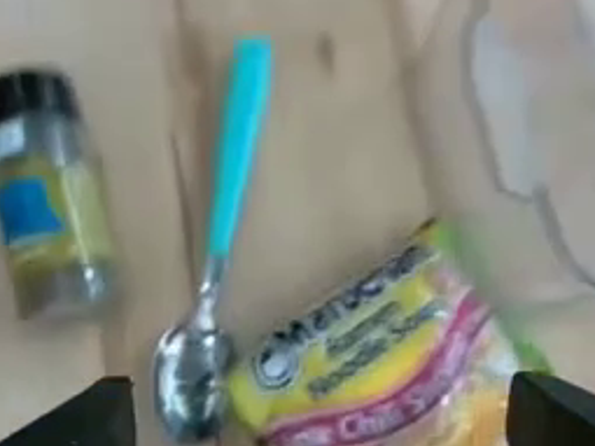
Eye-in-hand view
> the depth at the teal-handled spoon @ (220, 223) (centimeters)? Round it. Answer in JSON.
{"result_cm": 35}
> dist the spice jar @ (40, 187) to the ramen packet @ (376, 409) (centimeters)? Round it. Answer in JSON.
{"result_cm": 16}
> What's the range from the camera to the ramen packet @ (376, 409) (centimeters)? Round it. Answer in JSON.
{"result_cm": 30}
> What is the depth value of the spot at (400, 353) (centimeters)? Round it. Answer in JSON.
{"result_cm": 31}
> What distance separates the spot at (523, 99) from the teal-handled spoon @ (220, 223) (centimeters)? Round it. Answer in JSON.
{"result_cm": 17}
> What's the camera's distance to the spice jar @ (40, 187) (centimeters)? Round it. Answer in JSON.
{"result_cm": 30}
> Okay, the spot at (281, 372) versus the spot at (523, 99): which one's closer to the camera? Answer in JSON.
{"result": "spot at (281, 372)"}
